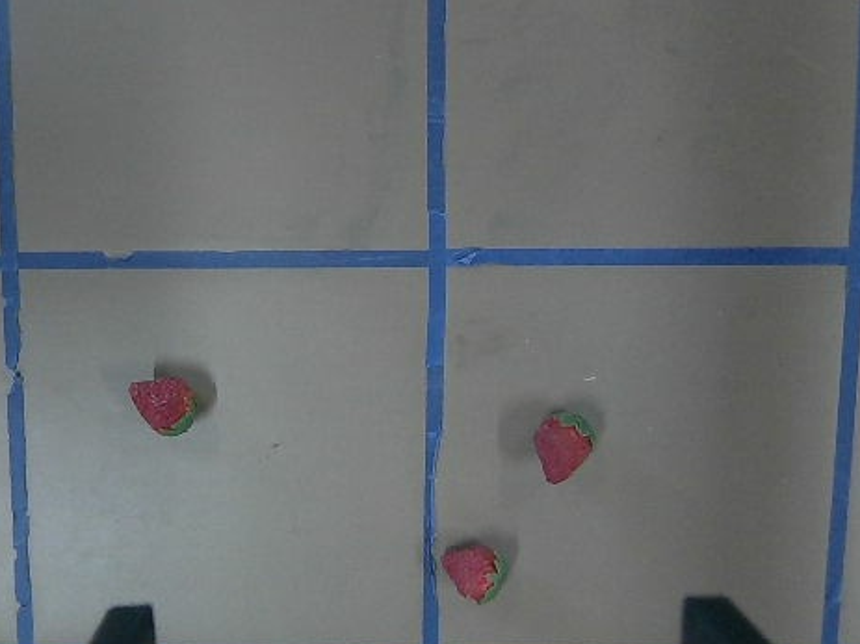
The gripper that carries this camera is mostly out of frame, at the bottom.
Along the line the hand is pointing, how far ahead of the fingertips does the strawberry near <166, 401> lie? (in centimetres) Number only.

31.2

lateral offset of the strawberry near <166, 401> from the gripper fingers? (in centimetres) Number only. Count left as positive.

11.5

